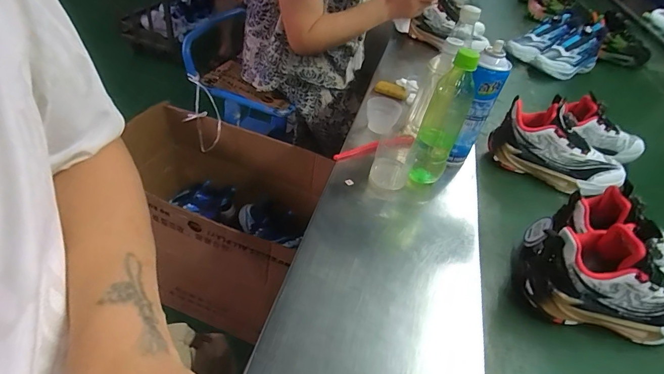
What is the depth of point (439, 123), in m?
0.535
